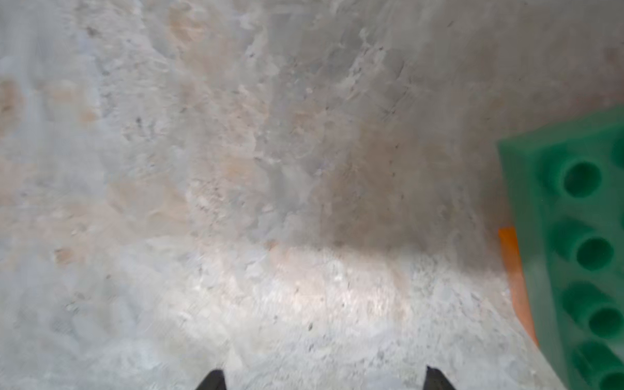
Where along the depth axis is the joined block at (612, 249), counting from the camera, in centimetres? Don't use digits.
Eight centimetres.
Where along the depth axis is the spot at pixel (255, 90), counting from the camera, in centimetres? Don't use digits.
Twelve centimetres.
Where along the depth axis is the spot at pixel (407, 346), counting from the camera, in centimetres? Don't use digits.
Fourteen centimetres.
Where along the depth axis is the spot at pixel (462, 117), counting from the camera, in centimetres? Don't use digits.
Eleven centimetres.
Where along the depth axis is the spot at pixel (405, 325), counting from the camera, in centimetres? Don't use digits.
Thirteen centimetres.
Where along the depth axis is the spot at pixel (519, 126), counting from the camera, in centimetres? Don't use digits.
Eleven centimetres.
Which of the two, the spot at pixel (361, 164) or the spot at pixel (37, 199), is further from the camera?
The spot at pixel (37, 199).
